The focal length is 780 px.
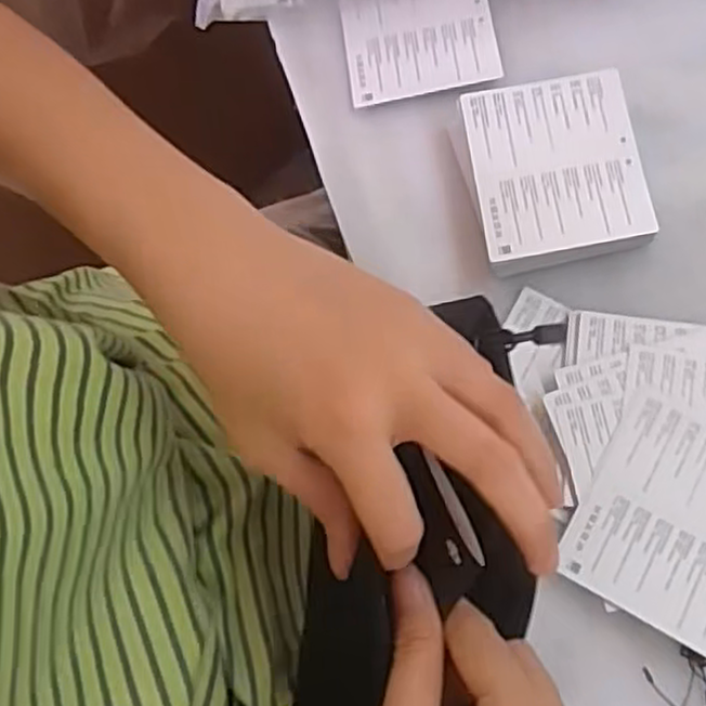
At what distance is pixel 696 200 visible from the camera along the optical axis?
1.305 feet

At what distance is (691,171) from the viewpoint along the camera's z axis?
0.403 m

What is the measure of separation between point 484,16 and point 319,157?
13.1 cm

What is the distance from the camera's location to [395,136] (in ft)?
1.484

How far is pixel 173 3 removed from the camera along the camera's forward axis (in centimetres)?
82.0

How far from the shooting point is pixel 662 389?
38.0 centimetres

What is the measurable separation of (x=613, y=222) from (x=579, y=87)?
0.082 meters

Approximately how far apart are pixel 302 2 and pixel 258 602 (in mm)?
335

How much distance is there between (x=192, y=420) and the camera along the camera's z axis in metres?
0.372

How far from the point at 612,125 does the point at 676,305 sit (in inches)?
4.12

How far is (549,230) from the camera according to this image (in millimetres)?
389

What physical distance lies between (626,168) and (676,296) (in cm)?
7.4

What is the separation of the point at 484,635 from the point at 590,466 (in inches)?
5.34

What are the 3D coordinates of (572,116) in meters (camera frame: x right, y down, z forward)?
(0.121, -0.131, 0.400)

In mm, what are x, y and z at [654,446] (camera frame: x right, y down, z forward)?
(153, 46, 376)

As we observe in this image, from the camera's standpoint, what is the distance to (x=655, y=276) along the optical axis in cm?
39.4

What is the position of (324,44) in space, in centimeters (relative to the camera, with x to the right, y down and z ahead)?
(-1.4, -18.8, 46.5)

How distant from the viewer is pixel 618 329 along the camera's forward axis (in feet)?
1.290
